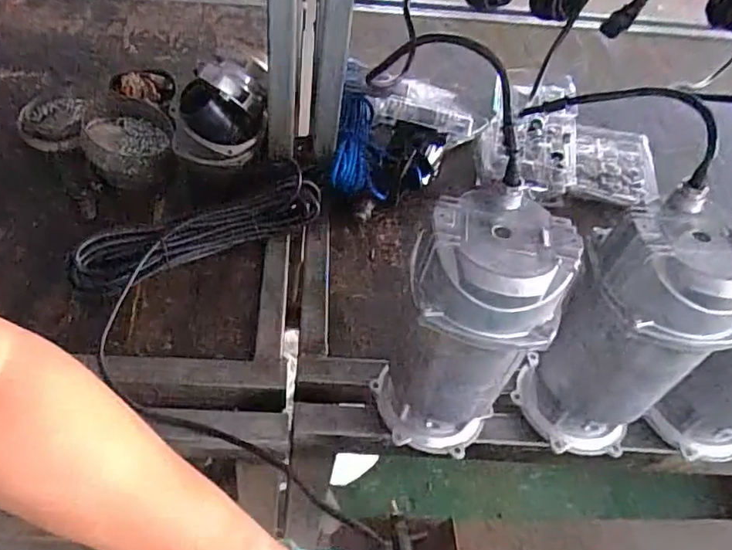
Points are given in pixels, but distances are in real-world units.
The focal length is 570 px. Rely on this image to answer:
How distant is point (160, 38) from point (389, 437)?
93.7 cm

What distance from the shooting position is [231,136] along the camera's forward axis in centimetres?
81.1

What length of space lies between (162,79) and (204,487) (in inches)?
31.64

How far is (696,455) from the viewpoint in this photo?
711 millimetres

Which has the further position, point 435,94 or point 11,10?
point 11,10

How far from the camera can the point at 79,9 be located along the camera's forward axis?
1.17 metres

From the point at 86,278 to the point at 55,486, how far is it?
1.432 ft

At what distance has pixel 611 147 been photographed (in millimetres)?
1033

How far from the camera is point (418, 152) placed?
0.88 metres

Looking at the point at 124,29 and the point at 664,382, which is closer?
the point at 664,382

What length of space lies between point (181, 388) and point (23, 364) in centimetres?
34.6

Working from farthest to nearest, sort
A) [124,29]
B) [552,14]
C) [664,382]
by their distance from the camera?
[124,29], [552,14], [664,382]

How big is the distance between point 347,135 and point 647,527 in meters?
0.62

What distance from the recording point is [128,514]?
0.37 meters

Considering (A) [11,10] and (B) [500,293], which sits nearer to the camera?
(B) [500,293]

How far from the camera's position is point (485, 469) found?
1.47m

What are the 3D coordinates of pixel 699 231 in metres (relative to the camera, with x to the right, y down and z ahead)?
(0.280, -0.038, 0.511)

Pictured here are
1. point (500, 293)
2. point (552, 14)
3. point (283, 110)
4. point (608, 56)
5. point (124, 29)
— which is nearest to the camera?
point (500, 293)

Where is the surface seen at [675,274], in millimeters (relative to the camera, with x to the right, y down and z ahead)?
(248, -2, 490)

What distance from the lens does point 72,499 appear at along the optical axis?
35.5 cm

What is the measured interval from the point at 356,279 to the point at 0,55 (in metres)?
0.99

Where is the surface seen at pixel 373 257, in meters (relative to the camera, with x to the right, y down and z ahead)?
(0.009, -0.026, 0.837)

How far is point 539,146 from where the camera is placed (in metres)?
0.97
